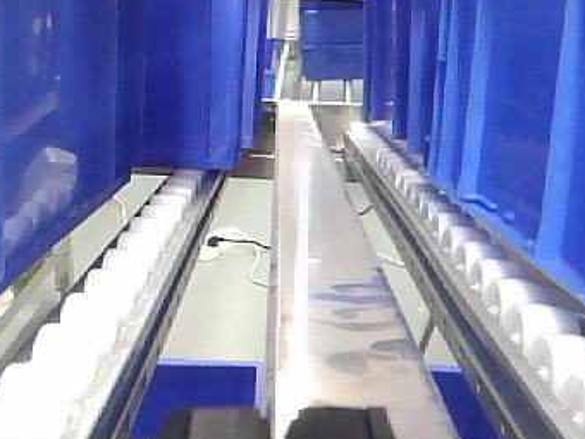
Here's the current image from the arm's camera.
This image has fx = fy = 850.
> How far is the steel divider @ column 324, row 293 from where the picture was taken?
~36.2 centimetres
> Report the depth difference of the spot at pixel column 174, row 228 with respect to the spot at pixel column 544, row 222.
~15.1 centimetres
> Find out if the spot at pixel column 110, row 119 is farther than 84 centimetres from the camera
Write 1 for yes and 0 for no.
0
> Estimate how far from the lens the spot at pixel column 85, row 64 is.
~42.3 centimetres
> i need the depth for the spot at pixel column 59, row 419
~25.3 centimetres
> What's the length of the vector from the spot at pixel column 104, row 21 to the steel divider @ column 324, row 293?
~20.1 centimetres
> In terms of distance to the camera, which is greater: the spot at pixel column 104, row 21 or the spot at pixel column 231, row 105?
The spot at pixel column 231, row 105
